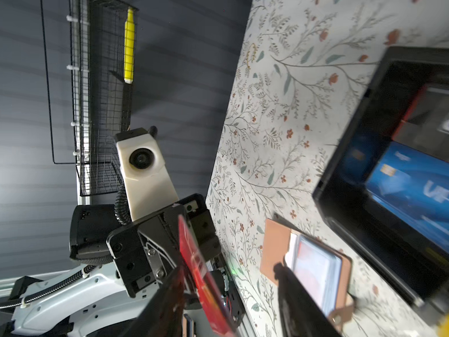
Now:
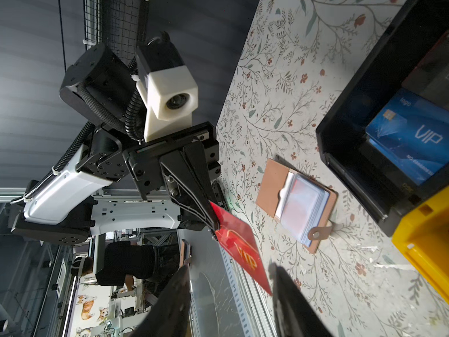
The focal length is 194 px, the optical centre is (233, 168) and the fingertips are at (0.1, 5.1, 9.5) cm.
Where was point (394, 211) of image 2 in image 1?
[432, 304]
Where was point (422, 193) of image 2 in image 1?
out of view
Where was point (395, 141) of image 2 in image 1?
[403, 200]
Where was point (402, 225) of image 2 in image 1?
out of view
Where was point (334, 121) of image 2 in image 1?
[331, 182]
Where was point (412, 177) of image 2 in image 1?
[435, 241]
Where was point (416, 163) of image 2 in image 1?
[435, 225]
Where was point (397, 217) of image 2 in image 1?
[440, 314]
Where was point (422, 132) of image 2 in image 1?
[432, 189]
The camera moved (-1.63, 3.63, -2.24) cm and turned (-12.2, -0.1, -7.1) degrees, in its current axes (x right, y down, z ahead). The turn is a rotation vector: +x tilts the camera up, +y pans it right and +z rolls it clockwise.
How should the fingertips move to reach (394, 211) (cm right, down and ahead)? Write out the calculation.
In image 1: (432, 304)
Lens distortion: small
Corrected for the turn = (432, 304) rotated by (12.2, 0.1, 7.1) degrees = (395, 270)
Shift in y = 270 − 211 = 59 px
Pixels from centre = 270 − 168 = 102 px
Depth = (focal length × move down − pixels from centre × move ahead) / shift = (194 × 3.63 − 102 × (-2.24)) / 59 = (704.22 − (-228.48)) / 59 = 932.7 / 59 = 15.8 cm
Right of the camera ≈ 13.2 cm
Down from the camera ≈ 3.3 cm
Offset = (right, down, depth) − fingertips = (13.2, 3.3, 15.8) − (0.1, 5.1, 9.5) = (13.1, -1.8, 6.3) cm
If I closed now, would that point be between the fingertips? no
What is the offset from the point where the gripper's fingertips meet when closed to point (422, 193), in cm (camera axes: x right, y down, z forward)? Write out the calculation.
In image 1: out of view, so can't triangulate
Estimated depth ≈ 14.9 cm
Right of the camera = (x − centre x) × depth / focal length = (422 − 233) × 14.9 / 194 = 14.5 cm
Down from the camera = (y − centre y) × depth / focal length = (193 − 168) × 14.9 / 194 = 1.9 cm
Offset = (right, down, depth) − fingertips = (14.5, 1.9, 14.9) − (0.1, 5.1, 9.5) = (14.4, -3.2, 5.4) cm
If I closed now, would that point be between the fingertips? no
